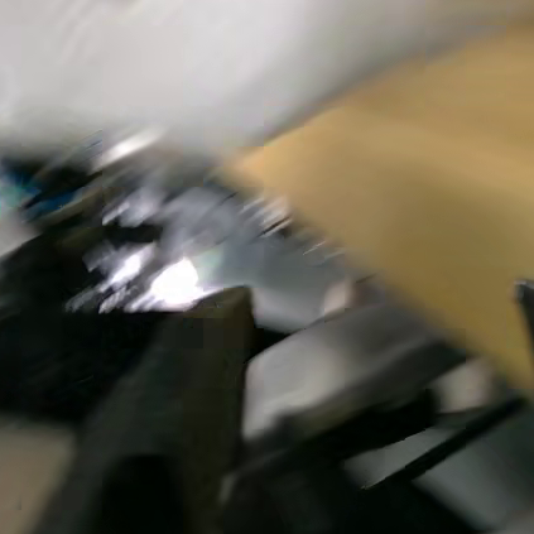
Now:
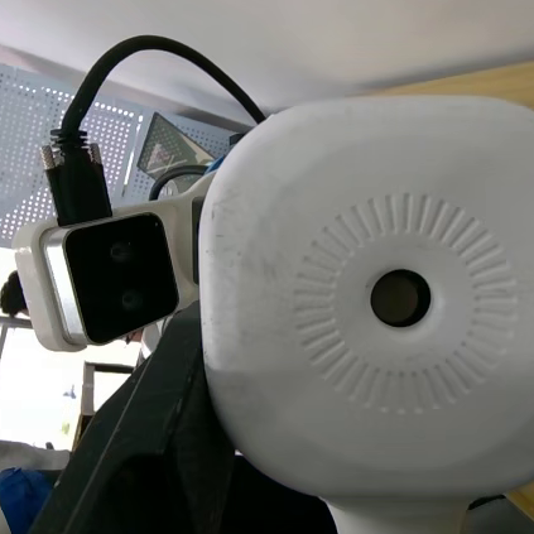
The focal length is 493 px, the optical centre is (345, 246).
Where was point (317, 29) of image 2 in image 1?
out of view
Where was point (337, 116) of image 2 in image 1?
moved
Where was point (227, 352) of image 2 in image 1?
moved
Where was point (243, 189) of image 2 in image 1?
moved
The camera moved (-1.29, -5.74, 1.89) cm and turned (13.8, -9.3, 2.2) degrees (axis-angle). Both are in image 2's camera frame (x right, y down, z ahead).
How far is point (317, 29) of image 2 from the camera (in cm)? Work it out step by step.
Same point in image 1: out of view, so can't triangulate
Depth ≈ 52.6 cm
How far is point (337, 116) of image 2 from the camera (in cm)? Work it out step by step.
Same point in image 1: it moved, so can't triangulate
Depth ≈ 7.1 cm
